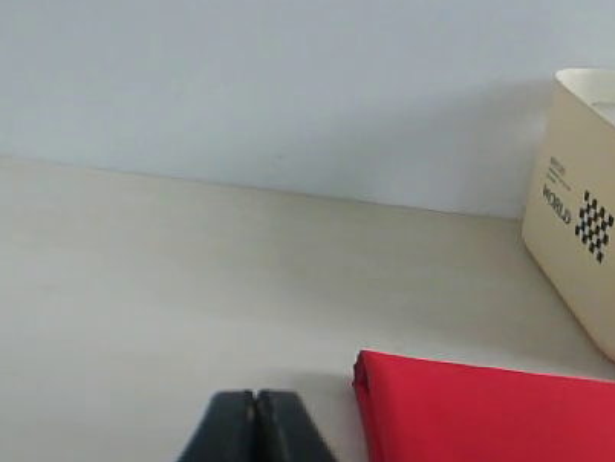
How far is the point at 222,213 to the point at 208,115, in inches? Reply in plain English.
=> The point at 222,213 and the point at 208,115 sit about 3 in from each other.
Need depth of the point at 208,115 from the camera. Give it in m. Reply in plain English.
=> The camera sees the point at 208,115 at a depth of 0.63 m.
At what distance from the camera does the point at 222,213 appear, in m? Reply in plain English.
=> Along the camera's viewing axis, the point at 222,213 is 0.60 m out.
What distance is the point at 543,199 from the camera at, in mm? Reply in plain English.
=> Seen from the camera, the point at 543,199 lies at a depth of 600 mm.
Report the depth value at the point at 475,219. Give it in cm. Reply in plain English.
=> Looking through the camera, the point at 475,219 is about 66 cm away.
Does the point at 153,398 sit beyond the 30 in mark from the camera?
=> no
